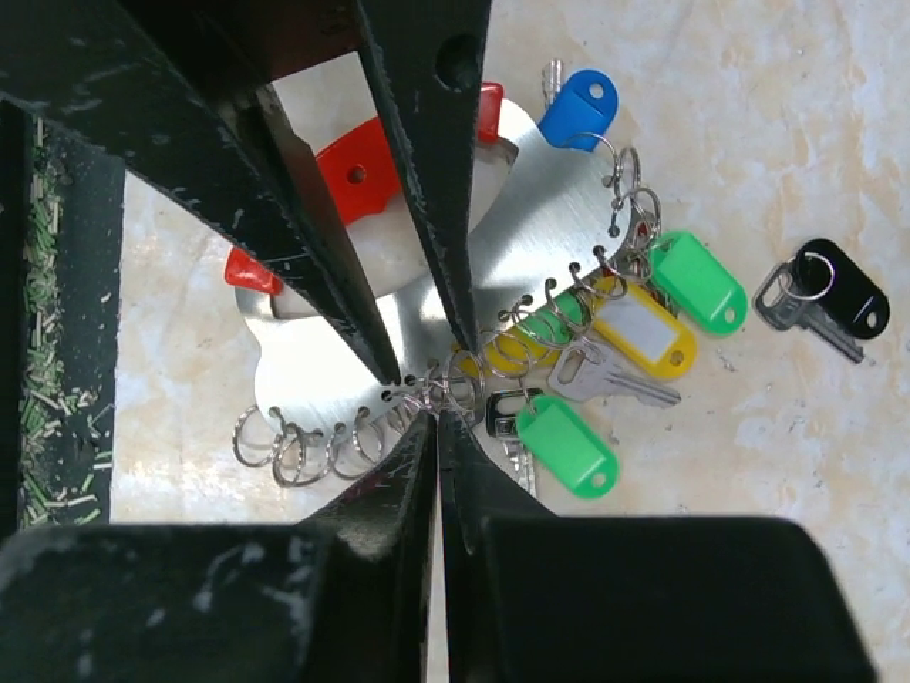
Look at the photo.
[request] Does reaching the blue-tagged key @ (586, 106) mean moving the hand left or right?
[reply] right
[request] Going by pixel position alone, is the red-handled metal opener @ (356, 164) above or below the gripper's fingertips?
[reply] Above.
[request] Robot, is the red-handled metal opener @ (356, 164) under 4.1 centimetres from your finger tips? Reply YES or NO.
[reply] NO.
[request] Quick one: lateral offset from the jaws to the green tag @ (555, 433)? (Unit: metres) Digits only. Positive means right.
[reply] 0.041
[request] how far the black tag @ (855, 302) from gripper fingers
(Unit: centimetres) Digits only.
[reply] 17.8
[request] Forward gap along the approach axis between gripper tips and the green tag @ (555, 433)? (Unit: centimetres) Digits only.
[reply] 2.9
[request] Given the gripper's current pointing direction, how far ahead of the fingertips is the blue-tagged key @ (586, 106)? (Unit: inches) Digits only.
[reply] 4.1
